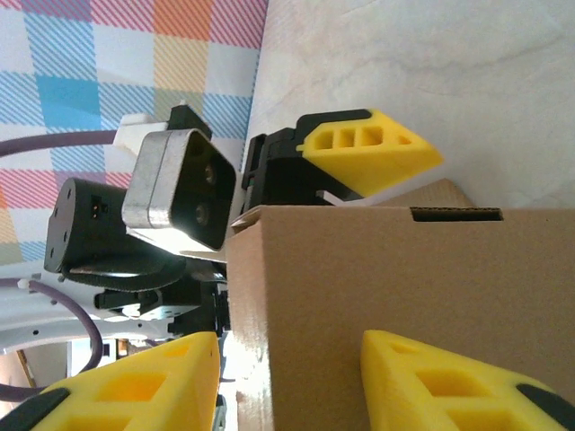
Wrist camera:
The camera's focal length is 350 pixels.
Q: Please tell me whether point (183,31) or point (549,174) is farther from the camera.
A: point (183,31)
Q: Let me check the distance from point (183,31) to point (180,86). [centimeters] Digits only.
A: 9.0
Q: Point (574,253) or point (180,86), farther from camera?
A: point (180,86)
Q: For point (556,67) and point (107,239), which is farther from the camera?
A: point (107,239)
